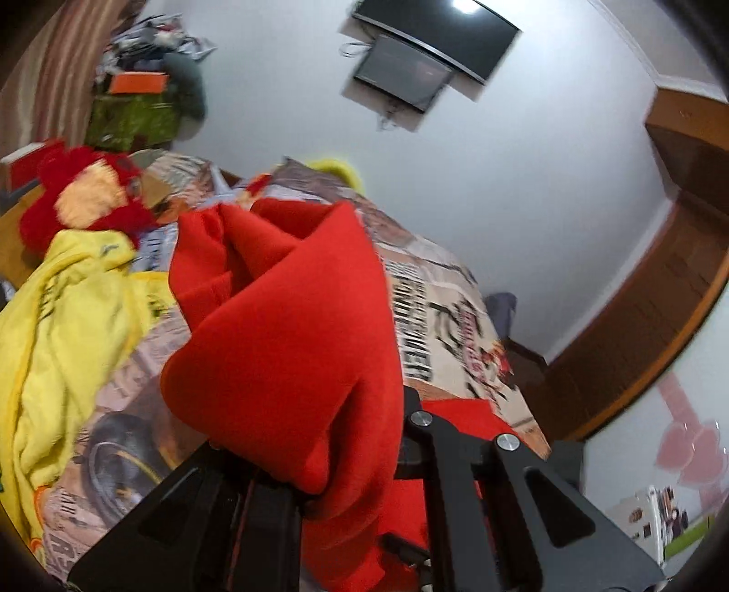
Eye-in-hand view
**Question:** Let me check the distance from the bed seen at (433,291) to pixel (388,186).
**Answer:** About 90.5 cm, straight-line.

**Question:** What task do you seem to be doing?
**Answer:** You seem to be handling a piece of red fabric, perhaps to fold it or move it.

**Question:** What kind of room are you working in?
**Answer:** You appear to be in a bedroom, facing a bed with a printed cover.

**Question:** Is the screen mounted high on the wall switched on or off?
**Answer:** It looks switched off.

